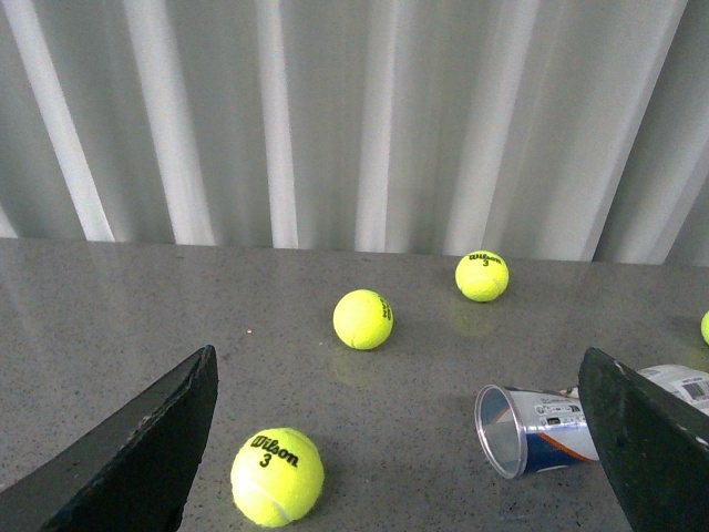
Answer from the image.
(1) distance from camera to the point at <651, 108>?
Solution: The camera is 607 millimeters from the point at <651, 108>.
(2) In this photo, does the point at <630, 47> lie less than 1000 millimeters from the point the shot was taken from?
Solution: yes
(3) Checking: how far is the point at <396, 93> from my camera right now?
Solution: Roughly 568 millimeters.
(4) Give me the depth of the point at <702, 103>.
Solution: It's roughly 583 millimeters from the lens.
(5) What's the camera depth reading for the point at <389, 38>?
Solution: It's about 534 millimeters away.
(6) Camera distance of the point at <209, 367>?
Solution: 96 millimeters, roughly.
(7) Work out how far the point at <329, 299> is from the camera's viewpoint.
Solution: Somewhere near 589 millimeters.
(8) If I drew a straight line from the point at <396, 93> to the point at <651, 108>, how long would it be?
Solution: They're about 361 millimeters apart.
